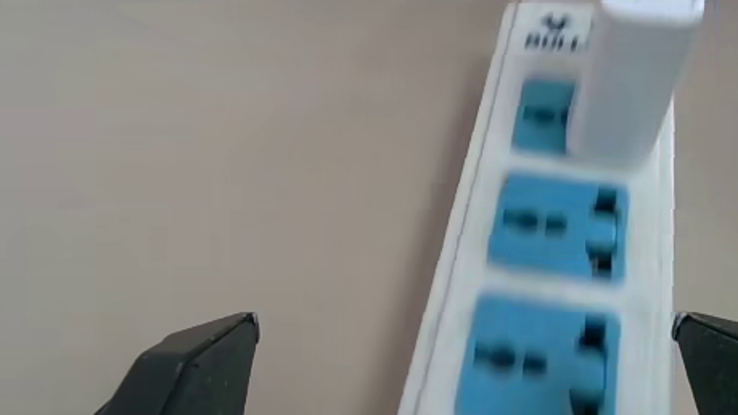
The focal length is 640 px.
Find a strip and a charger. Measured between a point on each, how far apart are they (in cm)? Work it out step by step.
Strip: at (558, 245), depth: about 14.5 cm
Charger: at (634, 45), depth: about 13.1 cm
Gap in the image plane: about 4.2 cm
Depth gap = 14.5 - 13.1 = 1.4 cm
Distance = sqrt(gap in the image plane^2 + depth gap^2) = sqrt(4.2^2 + 1.4^2) = 4.4 cm
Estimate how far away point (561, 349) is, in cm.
13.1
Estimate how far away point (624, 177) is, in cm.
15.6
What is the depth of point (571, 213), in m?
0.150
